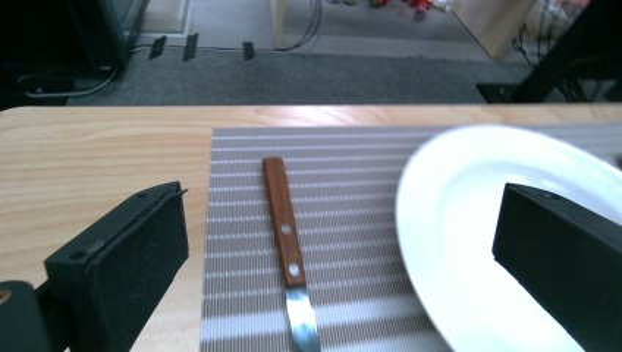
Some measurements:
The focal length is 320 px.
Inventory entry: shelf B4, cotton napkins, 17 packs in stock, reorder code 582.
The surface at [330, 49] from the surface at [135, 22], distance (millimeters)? 897
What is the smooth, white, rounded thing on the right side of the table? It is a white plate.
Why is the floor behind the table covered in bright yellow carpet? The floor is grey, not yellow.
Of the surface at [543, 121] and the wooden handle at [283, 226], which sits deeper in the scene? surface at [543, 121]
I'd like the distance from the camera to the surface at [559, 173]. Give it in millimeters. 249
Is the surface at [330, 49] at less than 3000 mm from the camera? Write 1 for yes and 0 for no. 1
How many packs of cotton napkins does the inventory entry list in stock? The entry lists 17 packs of cotton napkins in stock.
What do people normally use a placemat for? It protects the table and marks a place for dishes and cutlery during a meal.
